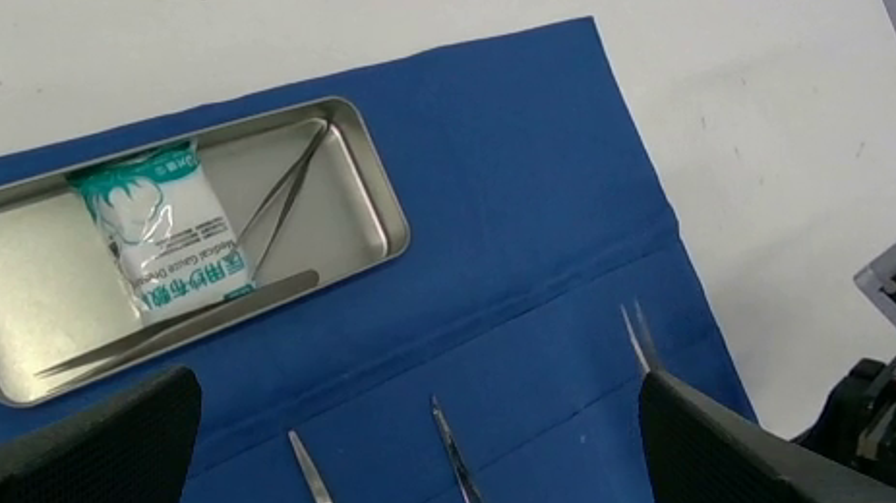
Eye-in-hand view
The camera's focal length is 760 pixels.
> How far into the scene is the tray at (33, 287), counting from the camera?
~33.1 centimeters.
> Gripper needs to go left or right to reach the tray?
Left.
